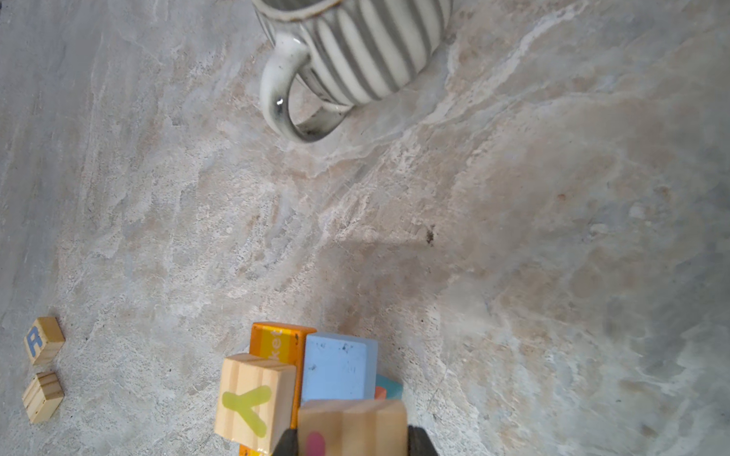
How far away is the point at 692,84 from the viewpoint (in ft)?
0.52

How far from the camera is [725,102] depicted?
0.501 feet

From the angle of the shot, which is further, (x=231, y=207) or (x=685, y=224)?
(x=231, y=207)

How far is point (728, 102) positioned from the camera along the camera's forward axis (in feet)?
0.50

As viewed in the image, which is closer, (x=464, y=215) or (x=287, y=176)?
(x=464, y=215)

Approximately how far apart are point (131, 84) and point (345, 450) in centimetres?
36.6

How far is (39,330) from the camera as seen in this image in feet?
0.94

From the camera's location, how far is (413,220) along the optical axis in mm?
192

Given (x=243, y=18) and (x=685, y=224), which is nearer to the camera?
(x=685, y=224)

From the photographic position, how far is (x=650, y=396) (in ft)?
0.46

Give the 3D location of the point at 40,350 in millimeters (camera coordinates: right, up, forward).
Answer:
(-298, -105, 282)

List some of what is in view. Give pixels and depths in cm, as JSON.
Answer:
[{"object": "tower", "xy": [336, 369], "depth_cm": 12.9}]

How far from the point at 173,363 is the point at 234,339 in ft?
0.20

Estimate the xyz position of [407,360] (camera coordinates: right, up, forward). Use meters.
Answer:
(0.023, -0.070, 0.178)

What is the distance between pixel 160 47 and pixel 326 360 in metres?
0.32

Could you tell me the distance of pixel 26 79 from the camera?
397 mm

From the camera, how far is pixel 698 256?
14.4 centimetres

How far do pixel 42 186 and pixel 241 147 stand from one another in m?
0.27
